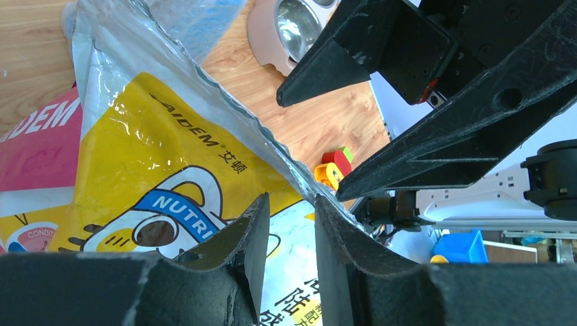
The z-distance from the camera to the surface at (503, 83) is 108 mm.
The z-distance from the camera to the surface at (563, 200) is 370 mm.
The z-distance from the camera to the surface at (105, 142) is 133 mm.
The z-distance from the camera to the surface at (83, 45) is 117 mm.
